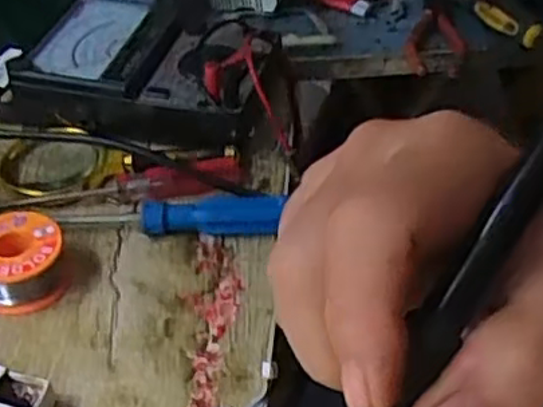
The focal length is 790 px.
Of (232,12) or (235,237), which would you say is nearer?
(235,237)

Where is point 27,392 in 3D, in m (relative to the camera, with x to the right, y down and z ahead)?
(-0.117, 0.091, 0.373)

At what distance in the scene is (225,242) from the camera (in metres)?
0.471

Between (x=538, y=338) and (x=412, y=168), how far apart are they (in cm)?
5.4

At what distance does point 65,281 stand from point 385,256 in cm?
30.0

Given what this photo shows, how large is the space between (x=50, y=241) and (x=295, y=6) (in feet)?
1.161

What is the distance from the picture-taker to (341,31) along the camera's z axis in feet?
2.253

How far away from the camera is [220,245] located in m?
0.468

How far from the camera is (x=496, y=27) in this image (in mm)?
677

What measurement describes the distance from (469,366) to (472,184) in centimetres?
4.7

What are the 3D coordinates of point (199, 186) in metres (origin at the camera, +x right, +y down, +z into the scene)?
(-0.045, -0.010, 0.496)

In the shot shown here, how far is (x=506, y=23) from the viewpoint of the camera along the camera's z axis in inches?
26.44

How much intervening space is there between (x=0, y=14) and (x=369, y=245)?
0.602 metres

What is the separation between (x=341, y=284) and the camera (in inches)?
7.64

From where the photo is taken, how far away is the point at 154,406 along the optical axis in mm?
386

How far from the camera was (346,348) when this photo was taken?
192 mm

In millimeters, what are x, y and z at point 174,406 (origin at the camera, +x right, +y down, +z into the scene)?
(-48, 101, 385)

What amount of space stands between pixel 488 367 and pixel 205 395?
0.730 ft

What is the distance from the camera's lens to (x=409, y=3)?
2.424ft
